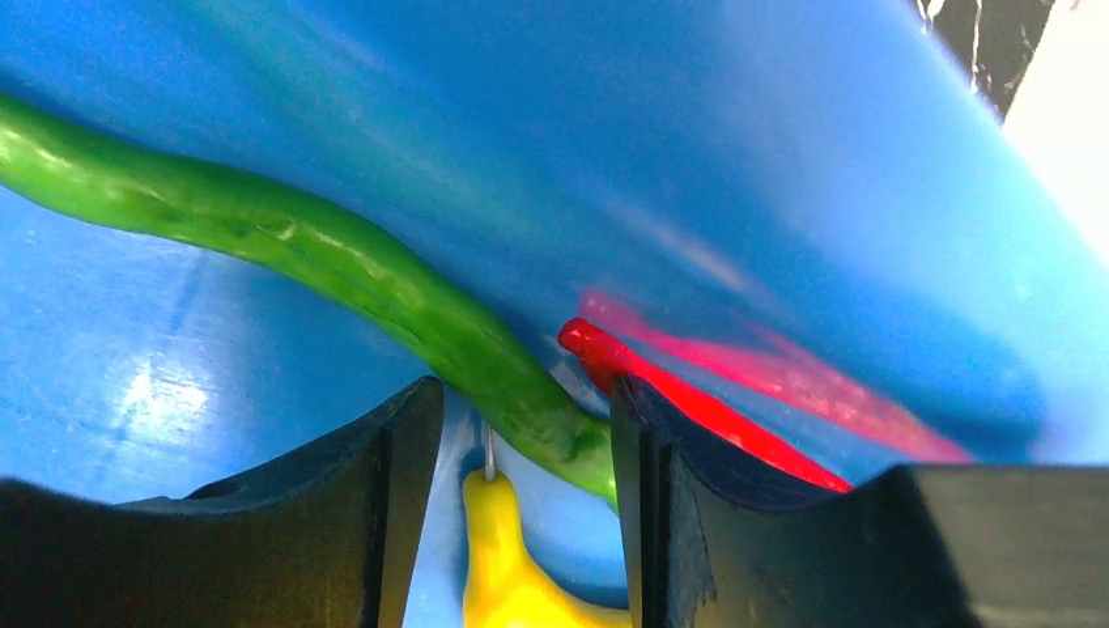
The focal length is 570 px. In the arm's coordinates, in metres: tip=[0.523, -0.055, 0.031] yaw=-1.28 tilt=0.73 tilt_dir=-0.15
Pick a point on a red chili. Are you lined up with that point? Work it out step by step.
Red chili: pixel (606, 359)
Where the gripper would land, going straight down: (523, 385)
Error right in the picture ≈ 0.026 m
Error up in the picture ≈ 0.004 m
Picture right, in the arm's axes = (cos(yaw), sin(yaw)) = (cos(-1.28), sin(-1.28)) = (0.287, -0.958)
Picture up, in the arm's axes = (-sin(yaw), cos(yaw)) = (0.958, 0.287)
Move = error right × picture right + error up × picture up = 0.026 × (0.287, -0.958) + 0.004 × (0.958, 0.287) = (0.011, -0.024) m
Target = tip + move = (0.523, -0.055) + (0.011, -0.024) = (0.534, -0.079) m
Length of the move = √(0.011² + (-0.024)²) = 0.026 m
Lined up (within 0.02 m)? 0.026 ≥ 0.02, so no
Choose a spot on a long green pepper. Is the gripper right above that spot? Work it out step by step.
Long green pepper: pixel (120, 186)
Where the gripper would land, going straight down: (523, 385)
Error right in the picture ≈ -0.081 m
Error up in the picture ≈ 0.050 m
Picture right, in the arm's axes = (cos(yaw), sin(yaw)) = (cos(-1.28), sin(-1.28)) = (0.287, -0.958)
Picture up, in the arm's axes = (-sin(yaw), cos(yaw)) = (0.958, 0.287)
Move = error right × picture right + error up × picture up = -0.081 × (0.287, -0.958) + 0.050 × (0.958, 0.287) = (0.025, 0.092) m
Target = tip + move = (0.523, -0.055) + (0.025, 0.092) = (0.548, 0.037) m
Length of the move = √(0.025² + 0.092²) = 0.095 m
Lined up (within 0.02 m)? 0.095 ≥ 0.02, so no
